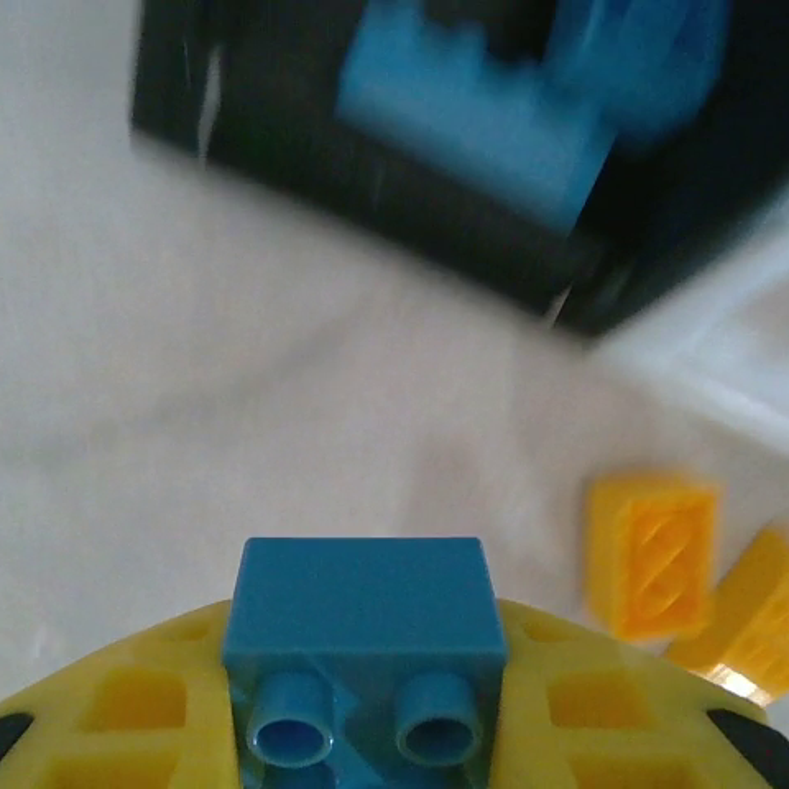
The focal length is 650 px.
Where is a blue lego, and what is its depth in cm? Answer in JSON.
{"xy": [350, 645], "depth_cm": 6.7}
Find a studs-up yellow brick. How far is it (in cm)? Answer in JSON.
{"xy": [651, 521], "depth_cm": 19.1}
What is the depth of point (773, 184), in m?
0.115
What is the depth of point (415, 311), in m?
0.184
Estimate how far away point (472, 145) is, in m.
0.141
